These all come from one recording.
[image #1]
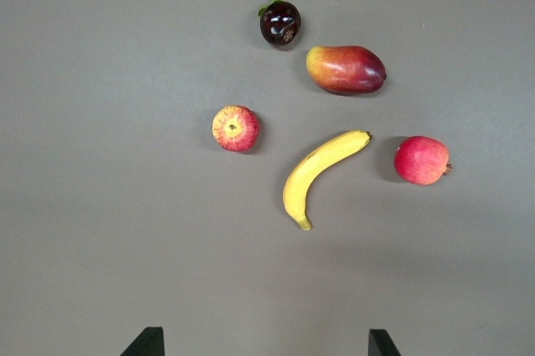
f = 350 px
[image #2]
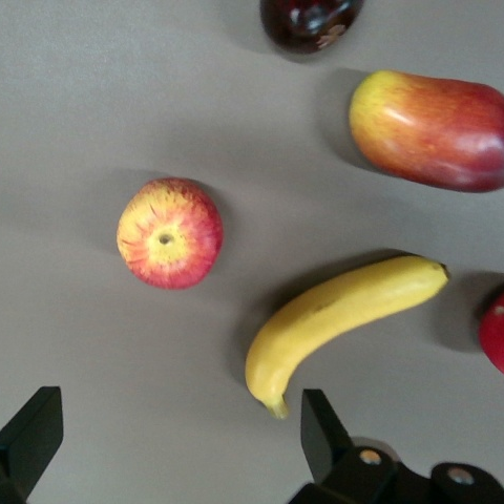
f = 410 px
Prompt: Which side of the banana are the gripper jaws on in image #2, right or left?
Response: Left.

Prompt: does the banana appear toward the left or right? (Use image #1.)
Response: Right.

